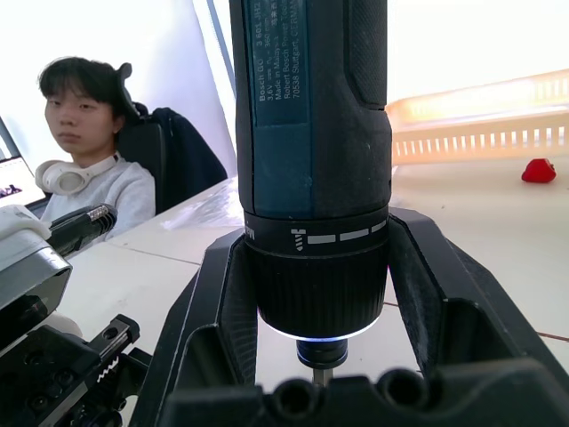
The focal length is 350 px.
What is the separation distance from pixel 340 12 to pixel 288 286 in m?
0.059

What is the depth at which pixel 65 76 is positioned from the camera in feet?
2.781

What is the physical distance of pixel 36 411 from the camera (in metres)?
0.104

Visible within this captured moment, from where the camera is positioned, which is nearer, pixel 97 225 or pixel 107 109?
pixel 97 225

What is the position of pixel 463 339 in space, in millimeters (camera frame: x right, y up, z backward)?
(32, -23, -62)

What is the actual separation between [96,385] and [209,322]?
9.8 centimetres

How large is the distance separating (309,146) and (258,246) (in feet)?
0.088

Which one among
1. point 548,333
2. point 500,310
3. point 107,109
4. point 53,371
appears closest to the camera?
point 500,310

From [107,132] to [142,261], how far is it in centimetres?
60.2

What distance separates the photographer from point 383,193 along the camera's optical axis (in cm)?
8.0

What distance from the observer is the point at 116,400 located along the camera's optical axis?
135 mm

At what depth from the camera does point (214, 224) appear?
565 mm

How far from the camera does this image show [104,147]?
94.2cm

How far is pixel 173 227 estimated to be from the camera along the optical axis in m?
0.581

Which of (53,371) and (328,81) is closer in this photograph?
(328,81)

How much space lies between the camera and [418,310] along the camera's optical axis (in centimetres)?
7.1

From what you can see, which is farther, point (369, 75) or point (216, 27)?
point (216, 27)

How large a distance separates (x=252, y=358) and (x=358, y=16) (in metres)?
0.076

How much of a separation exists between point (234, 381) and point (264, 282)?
0.025m

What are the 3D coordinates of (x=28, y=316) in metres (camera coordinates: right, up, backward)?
(-0.083, -0.034, -0.112)

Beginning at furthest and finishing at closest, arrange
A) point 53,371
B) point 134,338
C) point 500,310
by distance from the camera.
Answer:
1. point 134,338
2. point 53,371
3. point 500,310

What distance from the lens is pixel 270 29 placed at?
6.8cm

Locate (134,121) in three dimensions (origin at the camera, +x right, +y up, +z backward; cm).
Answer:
(-42.4, 25.8, -97.6)
